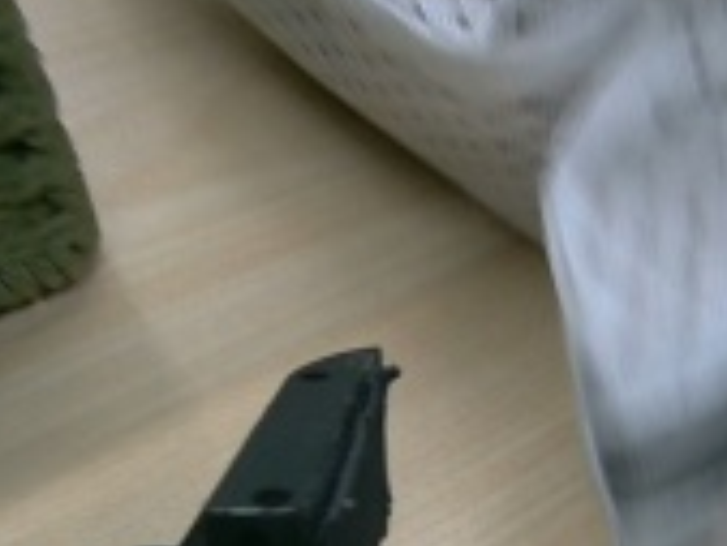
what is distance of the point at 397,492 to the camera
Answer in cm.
14.9 centimetres

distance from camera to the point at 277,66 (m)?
0.230 metres

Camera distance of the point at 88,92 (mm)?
219 millimetres

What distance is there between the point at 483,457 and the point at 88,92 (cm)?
12.4 centimetres

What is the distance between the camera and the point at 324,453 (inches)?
3.1 inches

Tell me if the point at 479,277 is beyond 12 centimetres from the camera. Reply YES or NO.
YES

